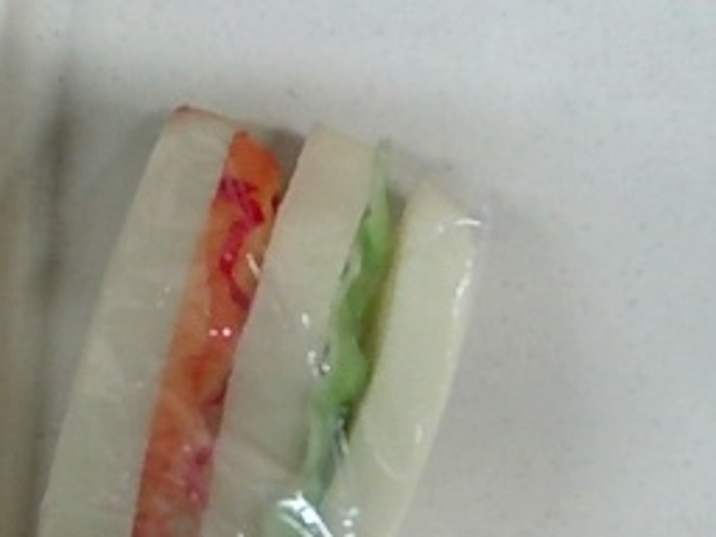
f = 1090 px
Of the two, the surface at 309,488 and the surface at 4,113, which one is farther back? The surface at 4,113
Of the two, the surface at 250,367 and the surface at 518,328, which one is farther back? The surface at 518,328
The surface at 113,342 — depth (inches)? 5.3 in
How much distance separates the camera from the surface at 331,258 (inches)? 5.7 in
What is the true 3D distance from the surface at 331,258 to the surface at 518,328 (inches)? 2.4 in
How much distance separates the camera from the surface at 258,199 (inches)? 5.9 in
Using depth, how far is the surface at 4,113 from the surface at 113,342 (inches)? 2.6 in
